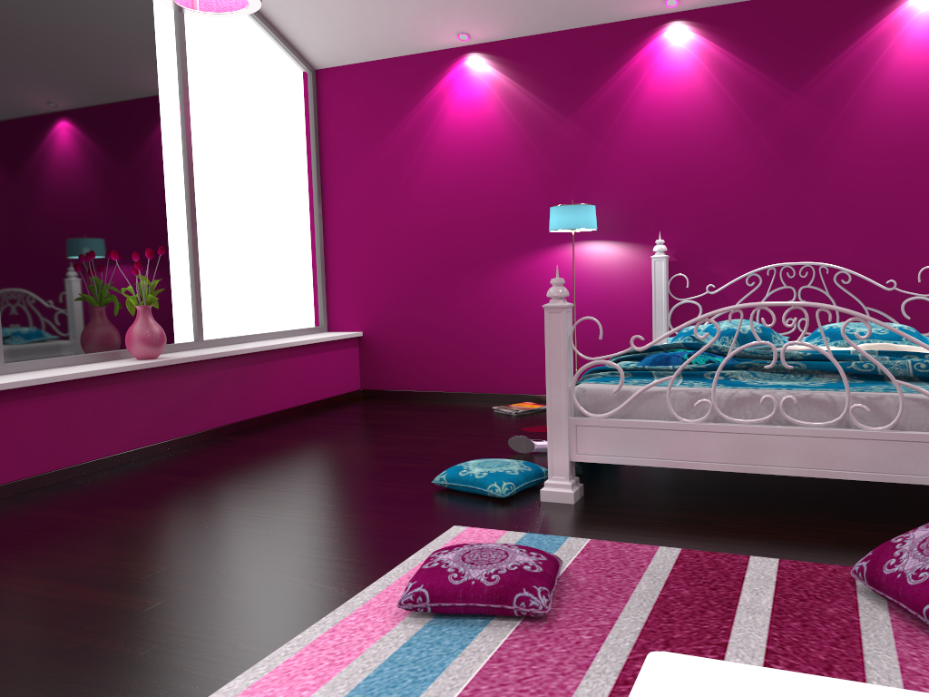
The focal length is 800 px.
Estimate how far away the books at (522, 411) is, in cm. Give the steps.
Edges: (492, 410), (546, 410)
Real span: about 35.4 cm
Apparent span = 546 - 492 = 54 px
Depth = focal length * real span / apparent span = 800 * 35.4 / 54 = 524.4 cm
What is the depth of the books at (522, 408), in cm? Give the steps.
Edges: (495, 412), (544, 404)
Real span: about 33.2 cm
Apparent span = sqrt((544 - 495)^2 + (412 - 404)^2) = 50 px
Depth = focal length * real span / apparent span = 800 * 33.2 / 50 = 531.2 cm
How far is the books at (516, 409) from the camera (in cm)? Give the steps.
Edges: (492, 409), (546, 409)
Real span: about 35.6 cm
Apparent span = 546 - 492 = 54 px
Depth = focal length * real span / apparent span = 800 * 35.6 / 54 = 527.4 cm
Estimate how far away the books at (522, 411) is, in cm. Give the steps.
Edges: (492, 409), (544, 411)
Real span: about 34.6 cm
Apparent span = sqrt((544 - 492)^2 + (411 - 409)^2) = 52 px
Depth = focal length * real span / apparent span = 800 * 34.6 / 52 = 532.3 cm
